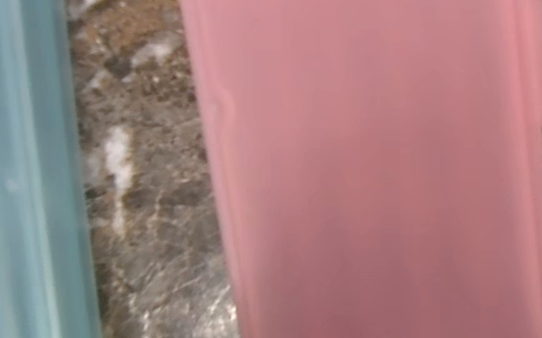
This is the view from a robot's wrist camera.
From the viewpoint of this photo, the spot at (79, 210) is 13.7 cm away.
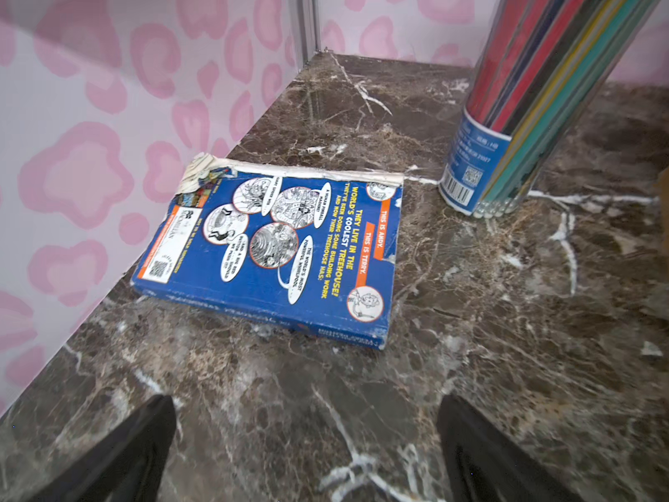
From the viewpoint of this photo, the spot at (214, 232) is 22.1 cm away.
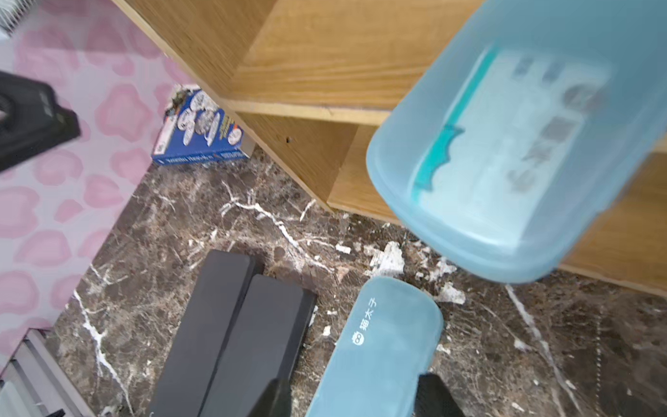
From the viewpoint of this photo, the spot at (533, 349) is 22.8 cm away.
